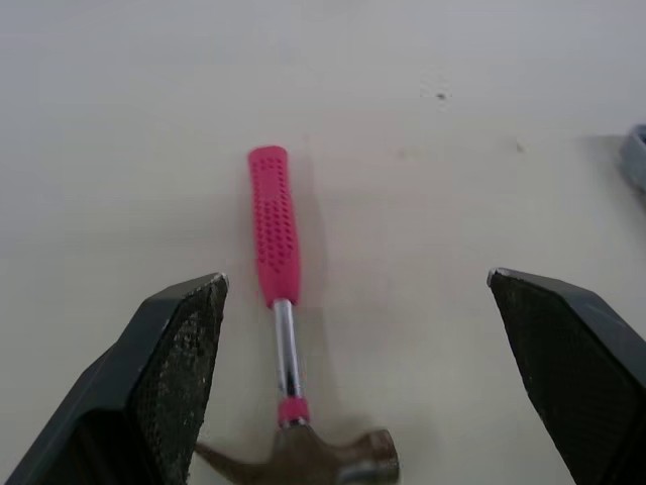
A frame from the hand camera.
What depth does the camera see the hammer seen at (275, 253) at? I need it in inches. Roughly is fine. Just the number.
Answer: 7
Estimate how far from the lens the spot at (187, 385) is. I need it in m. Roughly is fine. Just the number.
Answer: 0.07
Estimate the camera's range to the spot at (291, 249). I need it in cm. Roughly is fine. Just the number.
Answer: 19
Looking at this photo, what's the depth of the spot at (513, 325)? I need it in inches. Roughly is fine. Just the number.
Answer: 4
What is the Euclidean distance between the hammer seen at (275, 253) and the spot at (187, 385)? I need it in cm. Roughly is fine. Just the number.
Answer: 12
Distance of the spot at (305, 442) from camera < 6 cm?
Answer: No
